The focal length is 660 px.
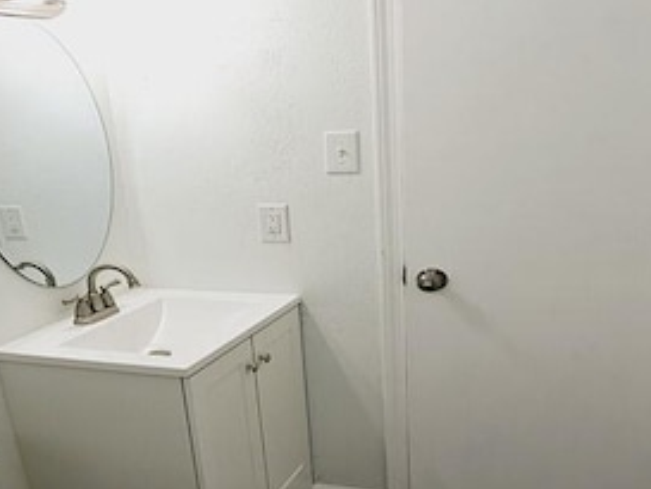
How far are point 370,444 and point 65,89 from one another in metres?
1.47

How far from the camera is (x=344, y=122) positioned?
1.95 m

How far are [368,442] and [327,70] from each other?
118cm

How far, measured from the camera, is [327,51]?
1912 mm

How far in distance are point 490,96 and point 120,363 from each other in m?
1.17

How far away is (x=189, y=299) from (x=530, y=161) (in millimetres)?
1081

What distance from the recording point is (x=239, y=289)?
2153mm

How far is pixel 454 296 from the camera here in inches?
77.9

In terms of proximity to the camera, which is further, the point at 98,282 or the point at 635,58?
the point at 98,282

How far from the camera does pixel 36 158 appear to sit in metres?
1.81

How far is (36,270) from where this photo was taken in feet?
5.98

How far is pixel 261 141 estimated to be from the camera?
6.60ft

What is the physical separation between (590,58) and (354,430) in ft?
4.20

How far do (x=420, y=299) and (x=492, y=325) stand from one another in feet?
0.70

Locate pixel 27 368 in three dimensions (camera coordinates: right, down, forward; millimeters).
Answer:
(-795, 332, 1650)

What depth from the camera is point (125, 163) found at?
2133mm

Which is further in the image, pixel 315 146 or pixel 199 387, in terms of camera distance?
pixel 315 146

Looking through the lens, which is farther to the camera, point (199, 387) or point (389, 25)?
point (389, 25)

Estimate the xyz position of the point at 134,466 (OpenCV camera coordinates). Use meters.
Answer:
(-0.50, 0.58, 1.62)

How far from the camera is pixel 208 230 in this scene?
212 cm

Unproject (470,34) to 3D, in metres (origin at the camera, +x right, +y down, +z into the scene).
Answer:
(0.36, -0.53, 1.81)
